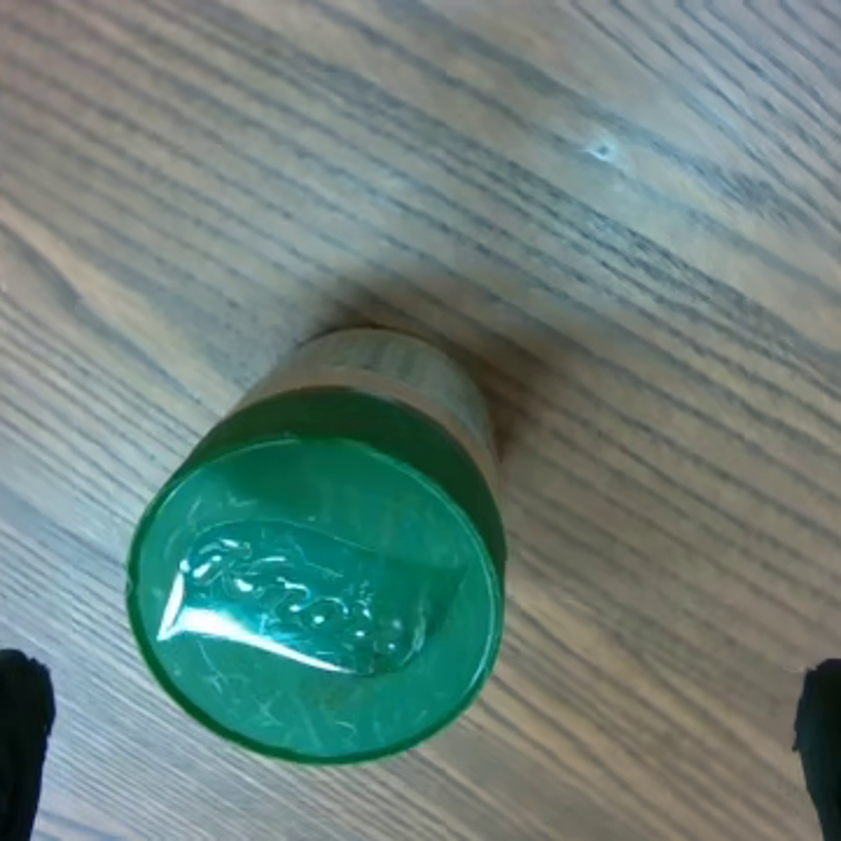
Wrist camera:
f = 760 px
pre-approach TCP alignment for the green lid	Left 0.02 m and up 0.00 m.
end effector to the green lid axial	0.03 m.
